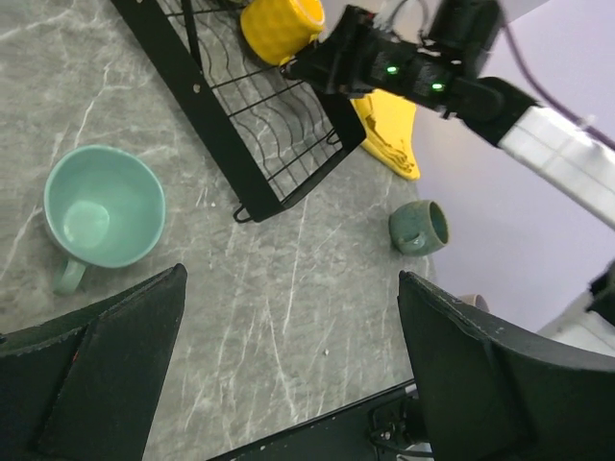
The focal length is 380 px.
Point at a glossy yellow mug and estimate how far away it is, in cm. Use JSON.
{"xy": [279, 28], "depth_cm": 48.1}
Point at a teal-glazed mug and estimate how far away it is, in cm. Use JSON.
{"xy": [103, 201], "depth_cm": 32.3}
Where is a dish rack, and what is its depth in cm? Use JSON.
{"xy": [276, 134], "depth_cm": 54.3}
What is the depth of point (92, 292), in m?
0.31
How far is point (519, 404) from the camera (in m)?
0.06
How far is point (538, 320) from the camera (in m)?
0.74
